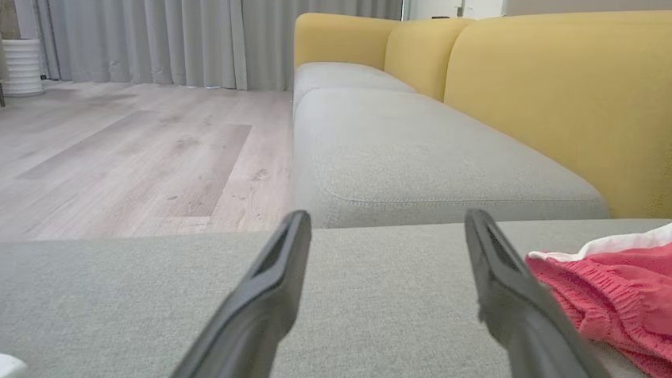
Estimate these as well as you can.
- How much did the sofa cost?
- I can't tell from the photo.
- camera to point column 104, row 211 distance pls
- 1.29 m
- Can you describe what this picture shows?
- Two dark gripper fingers reach over a grey cushioned surface with a red and white piece of fabric on the right, with a yellow and grey sofa, a pale wooden floor and grey curtains beyond.
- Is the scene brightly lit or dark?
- The scene is brightly and evenly lit.
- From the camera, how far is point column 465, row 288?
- 0.31 m
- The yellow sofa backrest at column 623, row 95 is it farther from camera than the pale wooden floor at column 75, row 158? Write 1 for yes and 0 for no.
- 0
